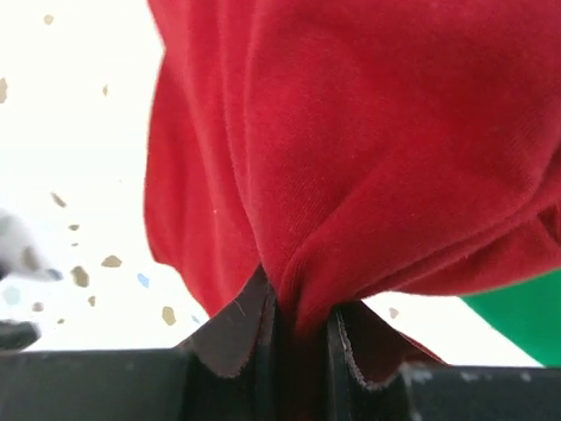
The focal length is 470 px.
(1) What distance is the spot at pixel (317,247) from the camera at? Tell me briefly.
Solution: 104 mm or so.
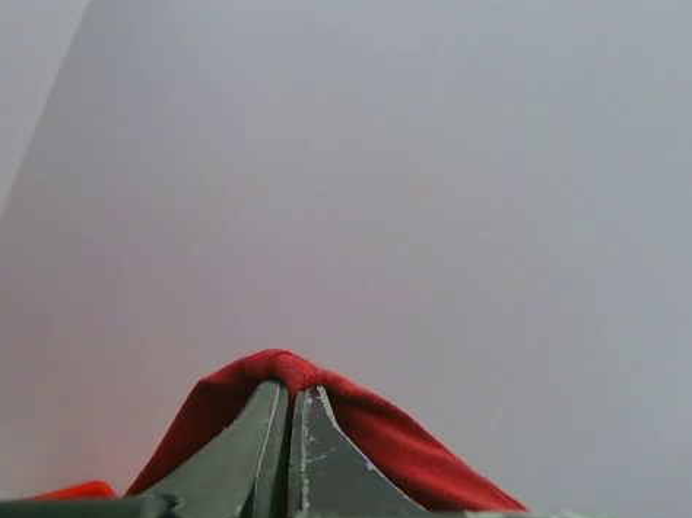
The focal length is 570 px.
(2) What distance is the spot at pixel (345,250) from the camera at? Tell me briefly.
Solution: 751 mm or so.
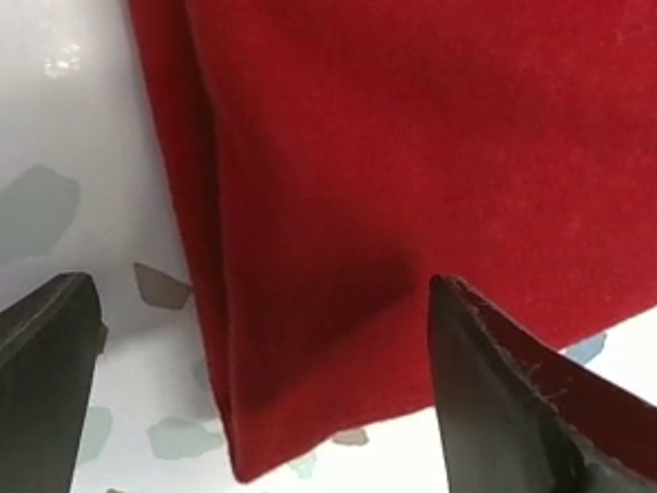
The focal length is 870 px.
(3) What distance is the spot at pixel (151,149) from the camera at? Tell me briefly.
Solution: 146 mm or so.
